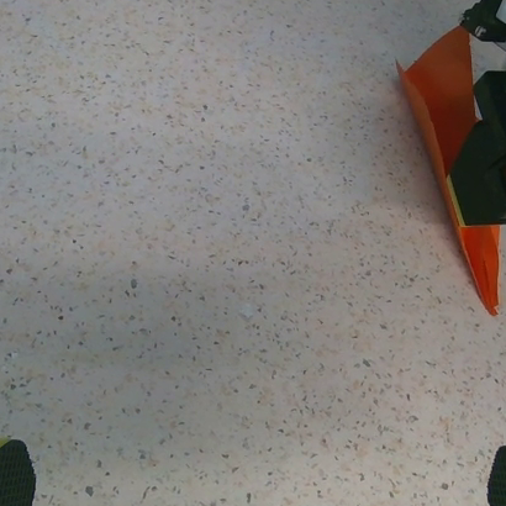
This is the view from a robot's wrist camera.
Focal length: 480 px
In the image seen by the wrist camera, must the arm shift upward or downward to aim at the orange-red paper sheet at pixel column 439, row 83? Up
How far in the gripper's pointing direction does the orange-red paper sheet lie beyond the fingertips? 29.2 centimetres
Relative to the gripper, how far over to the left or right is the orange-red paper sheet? 12.1 centimetres to the right
